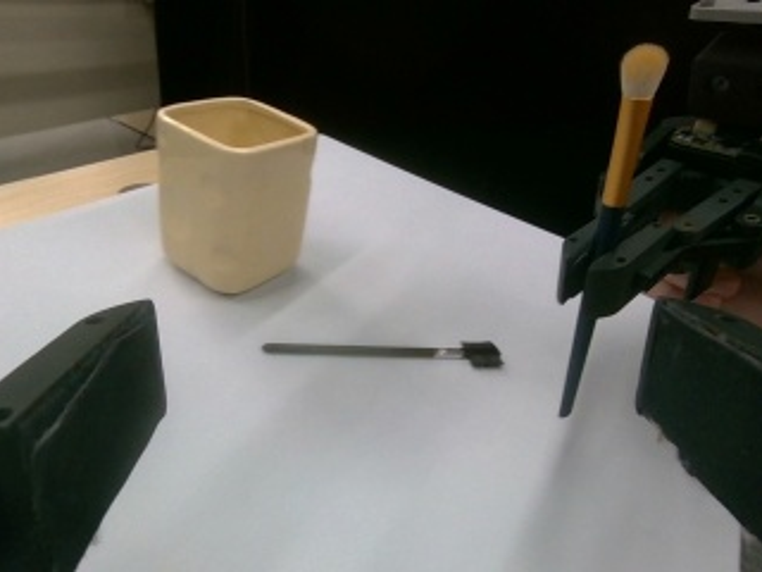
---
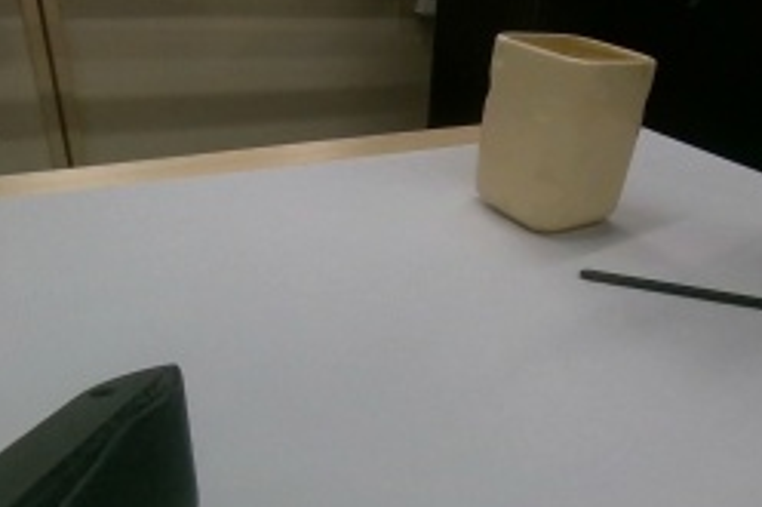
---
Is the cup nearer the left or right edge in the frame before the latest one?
left
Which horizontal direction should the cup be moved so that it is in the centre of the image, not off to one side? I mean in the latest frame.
left
